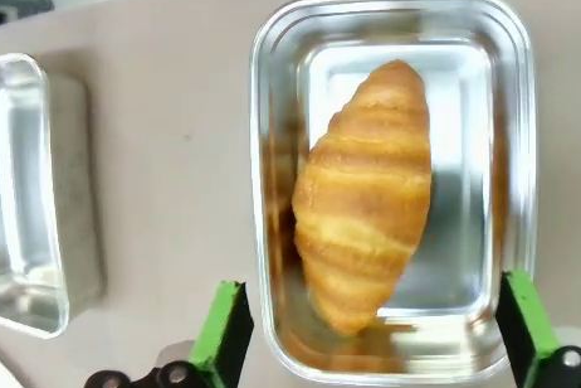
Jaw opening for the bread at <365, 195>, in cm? approx. 6.7 cm
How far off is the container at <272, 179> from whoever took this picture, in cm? approx. 21.5 cm
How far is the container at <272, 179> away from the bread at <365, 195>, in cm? approx. 4.6 cm
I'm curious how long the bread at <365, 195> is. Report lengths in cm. approx. 13.1 cm
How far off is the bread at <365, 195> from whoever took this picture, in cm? approx. 20.6 cm
